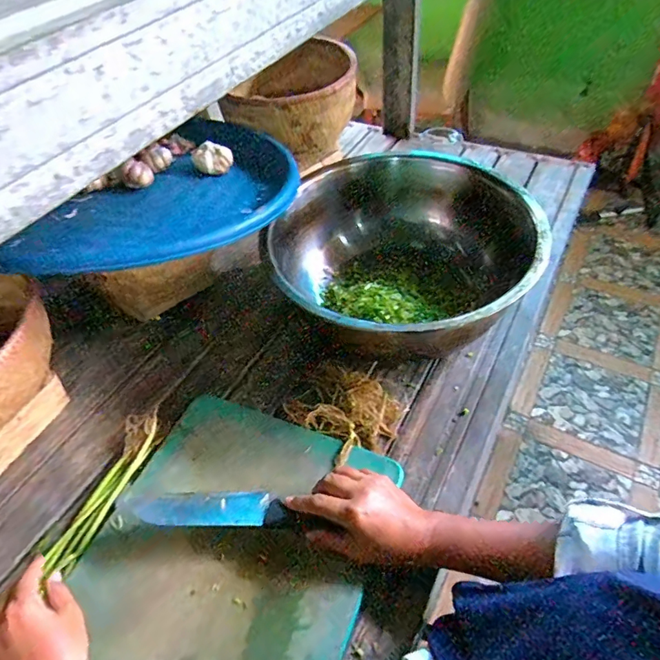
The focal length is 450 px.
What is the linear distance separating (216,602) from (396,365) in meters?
0.352

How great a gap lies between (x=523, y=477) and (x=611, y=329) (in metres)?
0.927

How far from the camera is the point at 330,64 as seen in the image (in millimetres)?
800

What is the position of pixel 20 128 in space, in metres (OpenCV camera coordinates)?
(-0.153, -0.100, 0.225)

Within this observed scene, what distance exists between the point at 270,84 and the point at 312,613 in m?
0.849

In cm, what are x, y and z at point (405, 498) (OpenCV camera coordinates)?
(8.1, 18.0, 48.5)

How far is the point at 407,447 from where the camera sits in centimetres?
56.6

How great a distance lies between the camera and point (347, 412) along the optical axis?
0.580 meters

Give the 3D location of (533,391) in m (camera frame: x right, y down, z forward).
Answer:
(0.767, 0.230, 1.715)

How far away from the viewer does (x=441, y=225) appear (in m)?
0.723

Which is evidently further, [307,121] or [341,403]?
[307,121]

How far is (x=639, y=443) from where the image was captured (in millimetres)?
1626

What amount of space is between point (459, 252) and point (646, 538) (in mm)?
443

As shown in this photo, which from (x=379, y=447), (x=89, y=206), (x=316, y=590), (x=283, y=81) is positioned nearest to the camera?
(x=316, y=590)

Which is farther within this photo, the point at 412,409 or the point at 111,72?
the point at 412,409

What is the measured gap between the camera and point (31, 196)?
23.8 cm

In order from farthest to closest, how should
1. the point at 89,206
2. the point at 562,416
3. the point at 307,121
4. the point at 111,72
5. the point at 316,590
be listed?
the point at 562,416, the point at 307,121, the point at 89,206, the point at 316,590, the point at 111,72

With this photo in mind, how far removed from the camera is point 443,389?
2.051 feet

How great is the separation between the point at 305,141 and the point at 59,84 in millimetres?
593

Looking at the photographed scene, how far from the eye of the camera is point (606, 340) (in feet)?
6.455

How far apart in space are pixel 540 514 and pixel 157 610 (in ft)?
4.355

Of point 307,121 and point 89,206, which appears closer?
point 89,206

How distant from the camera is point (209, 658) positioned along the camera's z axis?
1.406 ft
